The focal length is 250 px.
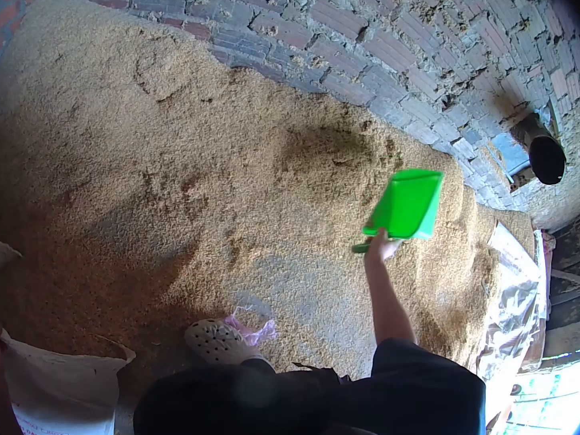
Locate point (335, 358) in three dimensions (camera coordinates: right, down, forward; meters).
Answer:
(0.167, 0.467, 0.718)

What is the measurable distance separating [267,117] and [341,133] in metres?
0.286

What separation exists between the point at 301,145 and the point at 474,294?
1376 millimetres

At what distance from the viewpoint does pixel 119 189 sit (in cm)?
59.0

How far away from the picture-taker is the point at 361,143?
0.892 meters

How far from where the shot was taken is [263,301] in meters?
0.684

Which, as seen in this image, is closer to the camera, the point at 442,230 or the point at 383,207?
the point at 383,207

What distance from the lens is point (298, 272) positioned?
30.27 inches

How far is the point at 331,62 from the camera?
25.56 inches

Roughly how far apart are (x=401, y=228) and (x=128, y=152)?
848 millimetres

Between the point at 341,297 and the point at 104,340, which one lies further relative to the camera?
the point at 341,297

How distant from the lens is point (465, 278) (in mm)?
1172

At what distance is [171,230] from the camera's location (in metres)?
0.640

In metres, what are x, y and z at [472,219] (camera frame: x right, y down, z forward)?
(1.090, 0.001, 1.154)

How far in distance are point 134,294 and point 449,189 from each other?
4.104 ft

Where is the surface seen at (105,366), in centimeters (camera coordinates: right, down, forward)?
(-36.3, 30.5, 31.9)

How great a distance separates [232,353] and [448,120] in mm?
1090

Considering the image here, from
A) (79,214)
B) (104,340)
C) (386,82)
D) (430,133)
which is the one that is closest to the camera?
(104,340)

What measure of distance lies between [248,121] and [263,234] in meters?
0.370

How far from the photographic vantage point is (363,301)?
844mm

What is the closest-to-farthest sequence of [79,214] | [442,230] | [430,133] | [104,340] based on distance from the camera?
[104,340] < [79,214] < [430,133] < [442,230]

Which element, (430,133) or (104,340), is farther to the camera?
(430,133)

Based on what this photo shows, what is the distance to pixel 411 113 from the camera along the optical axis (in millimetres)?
798
